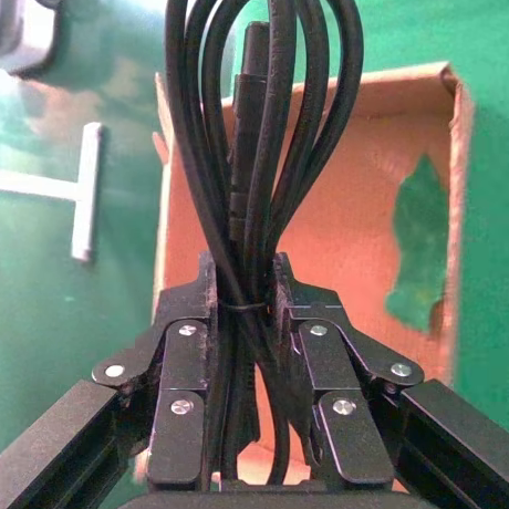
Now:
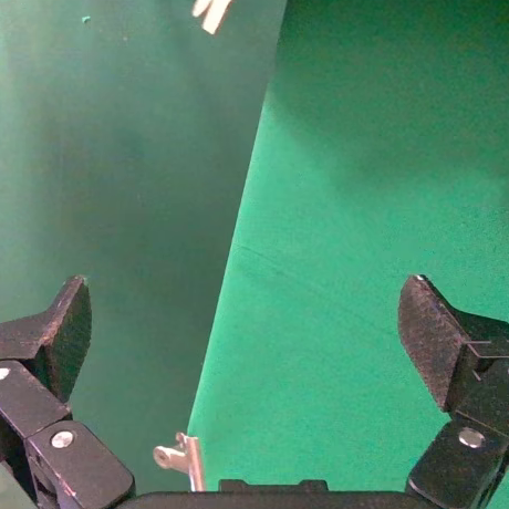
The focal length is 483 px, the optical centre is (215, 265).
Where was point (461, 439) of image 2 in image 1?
on the gripper
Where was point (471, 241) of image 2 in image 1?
out of view
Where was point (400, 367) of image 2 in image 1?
out of view
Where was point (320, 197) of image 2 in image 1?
out of view
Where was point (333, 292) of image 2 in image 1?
out of view
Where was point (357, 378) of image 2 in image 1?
out of view
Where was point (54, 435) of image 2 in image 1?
on the gripper
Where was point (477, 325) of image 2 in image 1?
on the gripper
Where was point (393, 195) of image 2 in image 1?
out of view
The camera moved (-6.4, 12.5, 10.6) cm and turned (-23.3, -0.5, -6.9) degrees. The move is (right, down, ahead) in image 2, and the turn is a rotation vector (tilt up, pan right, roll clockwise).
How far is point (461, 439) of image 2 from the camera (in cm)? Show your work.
Same point in image 1: it moves with the camera, so can't triangulate
Depth ≈ 8.4 cm
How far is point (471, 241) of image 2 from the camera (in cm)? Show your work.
Same point in image 1: out of view, so can't triangulate
Depth ≈ 26.0 cm
